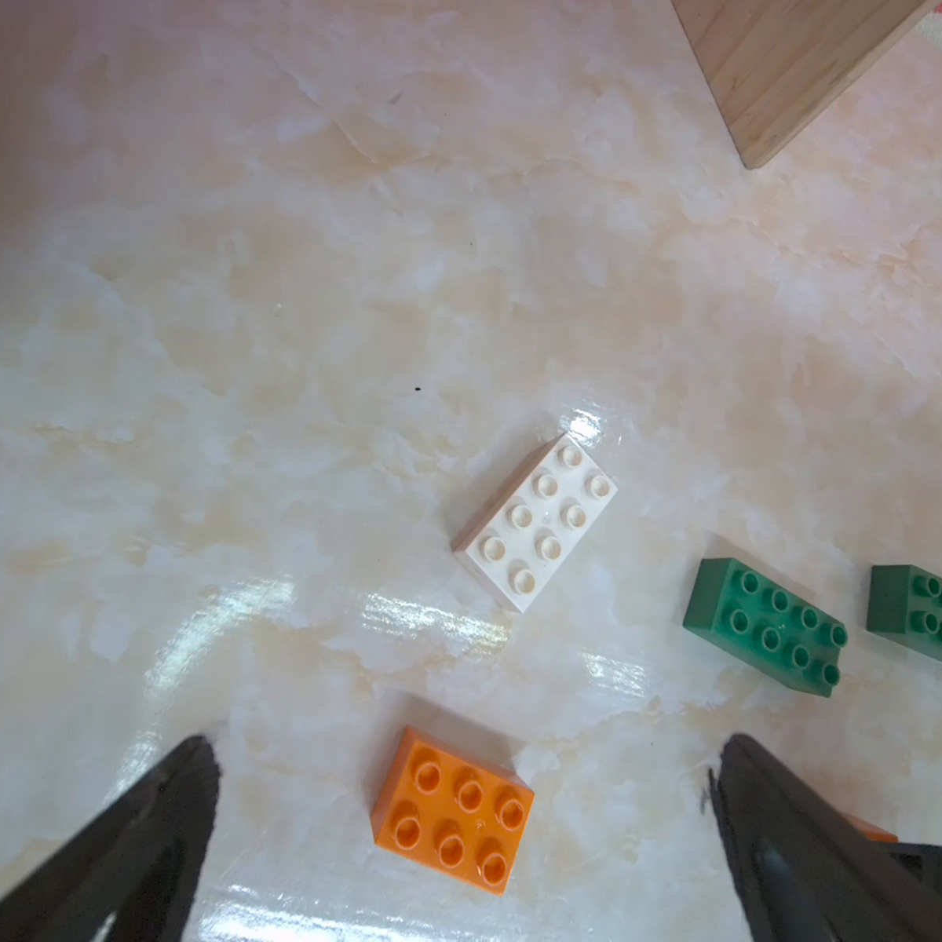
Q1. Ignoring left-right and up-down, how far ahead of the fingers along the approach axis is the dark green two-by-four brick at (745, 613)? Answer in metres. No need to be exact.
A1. The dark green two-by-four brick at (745, 613): 0.11 metres.

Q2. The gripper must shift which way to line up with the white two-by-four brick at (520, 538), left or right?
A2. Going by the photo, right.

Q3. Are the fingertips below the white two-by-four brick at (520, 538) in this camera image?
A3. Yes.

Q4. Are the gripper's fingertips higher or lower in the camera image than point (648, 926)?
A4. The gripper's fingertips are higher in the camera image.

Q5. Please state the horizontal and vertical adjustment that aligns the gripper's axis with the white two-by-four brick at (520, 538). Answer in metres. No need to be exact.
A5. To line the gripper up with the white two-by-four brick at (520, 538) in its own frame, it should move 0.02 metres right and 0.03 metres down.

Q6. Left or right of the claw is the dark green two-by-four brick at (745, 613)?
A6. For the dark green two-by-four brick at (745, 613), it's right.

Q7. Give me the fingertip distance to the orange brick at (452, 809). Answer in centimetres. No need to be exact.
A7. Roughly 10 centimetres.

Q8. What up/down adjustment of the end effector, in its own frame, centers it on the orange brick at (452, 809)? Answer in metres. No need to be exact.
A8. In the gripper frame, the vertical correction needed to align with the orange brick at (452, 809) is 0.09 metres down.

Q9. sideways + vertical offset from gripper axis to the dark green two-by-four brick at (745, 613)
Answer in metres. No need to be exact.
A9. The in-plane displacement from the gripper axis to the dark green two-by-four brick at (745, 613) amounts to 0.11 metres right and 0.06 metres down.

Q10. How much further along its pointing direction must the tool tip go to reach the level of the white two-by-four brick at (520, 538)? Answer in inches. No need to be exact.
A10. 4 inches along the approach axis.

